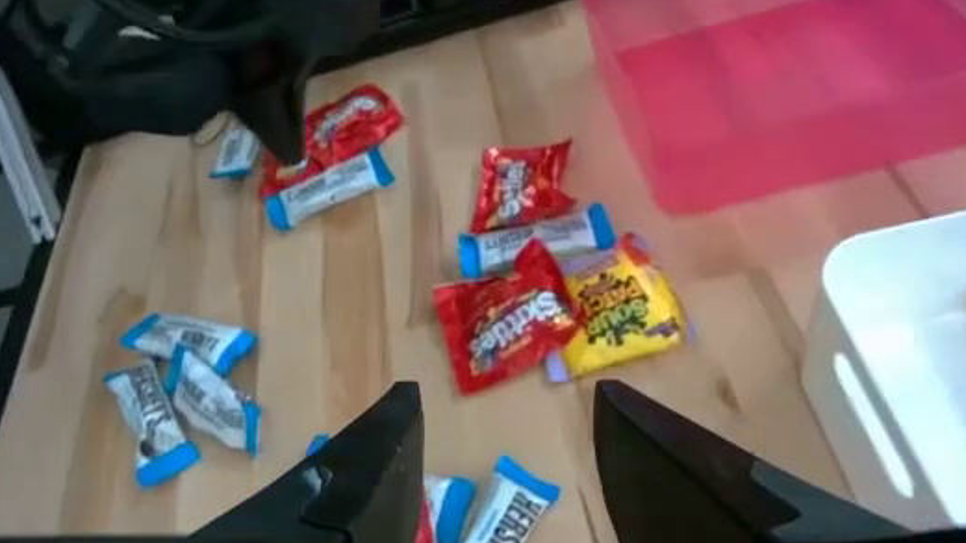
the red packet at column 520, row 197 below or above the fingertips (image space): above
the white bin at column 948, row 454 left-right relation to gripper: right
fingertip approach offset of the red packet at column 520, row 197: 0.287 m
